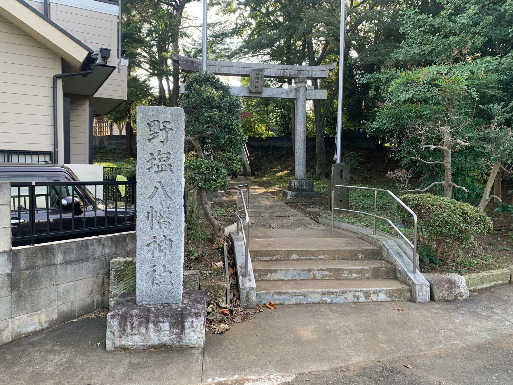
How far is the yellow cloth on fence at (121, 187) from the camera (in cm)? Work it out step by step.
Edge pixels: (118, 174), (124, 196)
True size ~ 38.0 cm
Apparent size = sqrt((124 - 118)**2 + (196 - 174)**2) = 23 px
Focal length ~ 360 px
Distance from the camera = focal length * true size / apparent size = 360 * 38.0 / 23 = 594.8 cm
